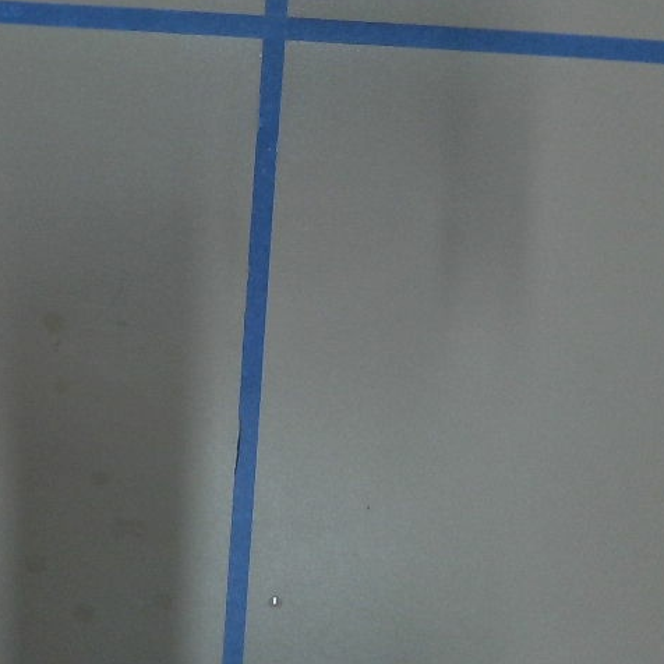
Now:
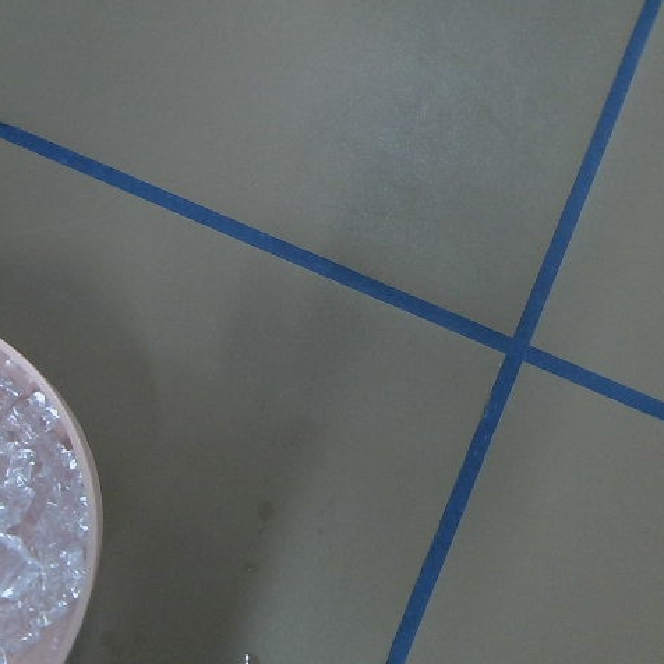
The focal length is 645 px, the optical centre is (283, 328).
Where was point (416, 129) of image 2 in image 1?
out of view
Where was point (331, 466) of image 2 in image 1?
[106, 248]
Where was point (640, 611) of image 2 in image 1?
[502, 281]
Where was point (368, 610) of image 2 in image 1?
[203, 385]
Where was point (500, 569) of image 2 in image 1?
[331, 292]
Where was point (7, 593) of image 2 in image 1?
out of view
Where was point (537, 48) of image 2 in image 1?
out of view
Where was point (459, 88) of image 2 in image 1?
out of view
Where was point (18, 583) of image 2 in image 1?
out of view
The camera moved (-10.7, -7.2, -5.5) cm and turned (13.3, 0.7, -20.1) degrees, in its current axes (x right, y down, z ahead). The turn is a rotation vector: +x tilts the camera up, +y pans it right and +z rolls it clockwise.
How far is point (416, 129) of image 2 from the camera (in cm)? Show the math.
Match in image 1: out of view, so can't triangulate
Estimated depth ≈ 39.0 cm
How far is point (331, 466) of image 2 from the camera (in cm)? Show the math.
Match in image 1: (106, 248)
Lens distortion: small
Without the rotation = (106, 248) rotated by (-13.3, -0.7, 20.1) degrees = (112, 338)
Parallax in x = 112 − 331 = -219 px
Pixels from centre = 112 − 283 = -171 px
Depth = (focal length × move right − pixels from centre × move ahead) ÷ parallax = (645 × (-10.7) − (-171) × (-5.5)) ÷ (-219) = (-6901.5 − 940.5) ÷ (-219) = -7842 ÷ (-219) = 35.8 cm
